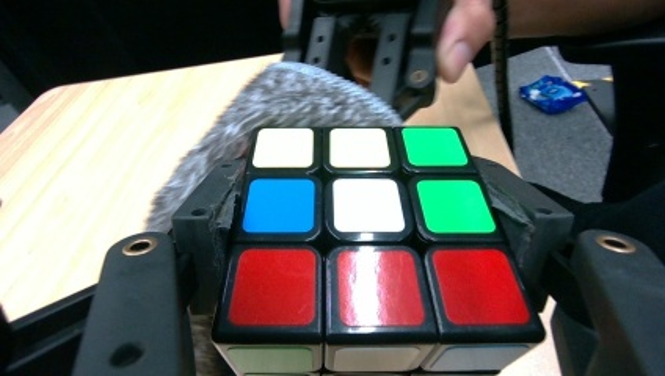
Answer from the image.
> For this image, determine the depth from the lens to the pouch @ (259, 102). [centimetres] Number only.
12.0
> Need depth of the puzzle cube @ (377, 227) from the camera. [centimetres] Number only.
7.9
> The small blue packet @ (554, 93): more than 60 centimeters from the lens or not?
yes
